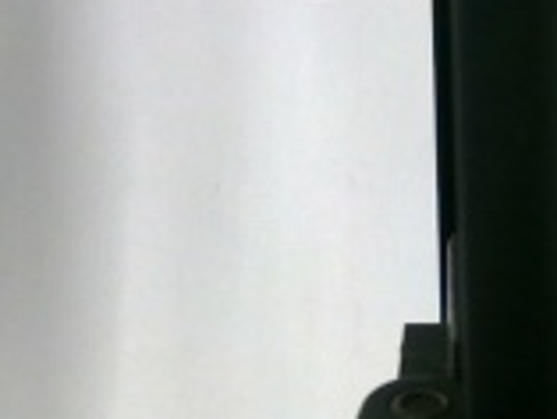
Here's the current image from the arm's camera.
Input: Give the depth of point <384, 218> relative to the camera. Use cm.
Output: Roughly 36.7 centimeters.
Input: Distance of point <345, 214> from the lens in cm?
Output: Roughly 33.1 centimeters.
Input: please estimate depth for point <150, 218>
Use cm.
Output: Roughly 22.9 centimeters.
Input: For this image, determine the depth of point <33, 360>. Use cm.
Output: Roughly 19.1 centimeters.
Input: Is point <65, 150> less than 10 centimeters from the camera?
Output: No.
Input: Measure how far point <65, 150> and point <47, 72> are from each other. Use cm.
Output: Roughly 1.9 centimeters.
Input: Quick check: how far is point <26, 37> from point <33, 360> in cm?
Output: Roughly 7.5 centimeters.
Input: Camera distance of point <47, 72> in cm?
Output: Roughly 20.3 centimeters.
